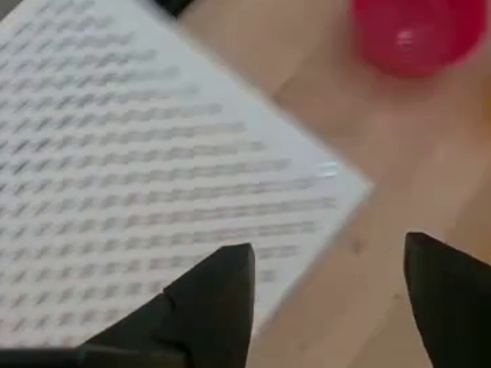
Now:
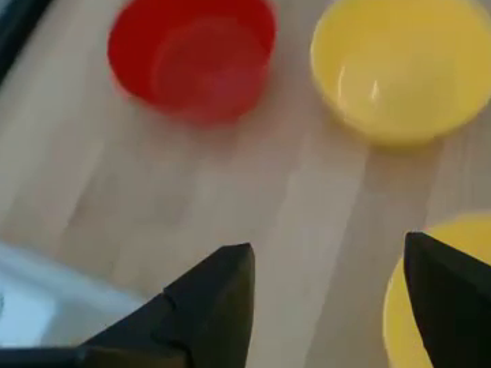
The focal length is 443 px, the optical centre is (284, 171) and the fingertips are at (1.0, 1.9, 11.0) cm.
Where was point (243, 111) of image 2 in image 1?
[425, 75]
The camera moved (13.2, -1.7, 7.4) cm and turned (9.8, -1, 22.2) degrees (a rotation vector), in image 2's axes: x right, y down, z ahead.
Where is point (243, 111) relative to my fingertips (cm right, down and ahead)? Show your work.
Same point in image 1: (425, 75)
Lens distortion: small
With the camera's turn undone = (425, 75) rotated by (-9.8, 1, -22.2) degrees = (397, 104)
Disparity in x = 397 - 243 = 154 px
Pixels from centre = 397 - 284 = 113 px
Depth = (focal length × move right - pixels from centre × move ahead) / disparity = (443 × 13.2 - 113 × 7.4) / 154 = (5847.6 - 836.2) / 154 = 5011.4 / 154 = 32.5 cm
Right of the camera = (x - centre x) × depth / focal length = (243 - 284) × 32.5 / 443 = -3.0 cm
Down from the camera = (y - centre y) × depth / focal length = (111 - 171) × 32.5 / 443 = -4.4 cm
Offset = (right, down, depth) - fingertips = (-3.0, -4.4, 32.5) - (1.0, 1.9, 11.0) = (-4.0, -6.3, 21.5) cm
Between the fingers? no
